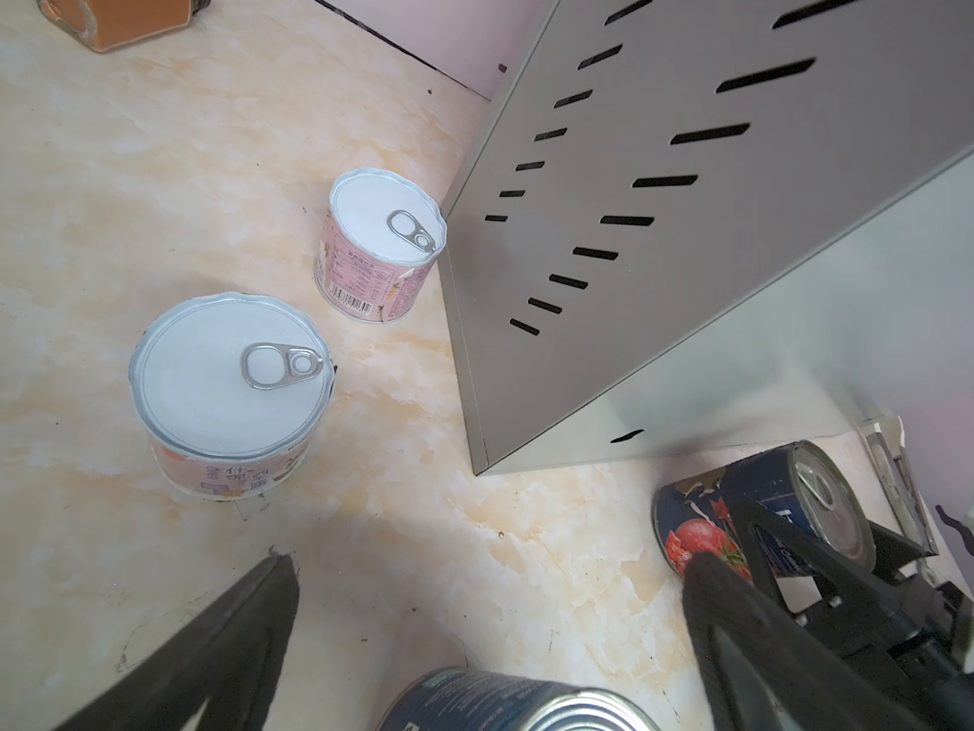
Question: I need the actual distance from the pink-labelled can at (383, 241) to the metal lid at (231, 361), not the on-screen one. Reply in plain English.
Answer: The metal lid at (231, 361) lies at a distance from the pink-labelled can at (383, 241) of about 107 mm.

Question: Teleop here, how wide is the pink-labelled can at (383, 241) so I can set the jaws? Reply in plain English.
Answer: The physical width of the pink-labelled can at (383, 241) comes out to 68 mm.

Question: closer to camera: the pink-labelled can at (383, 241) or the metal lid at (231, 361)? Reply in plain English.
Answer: Of the pink-labelled can at (383, 241) and the metal lid at (231, 361), the camera is closer to the metal lid.

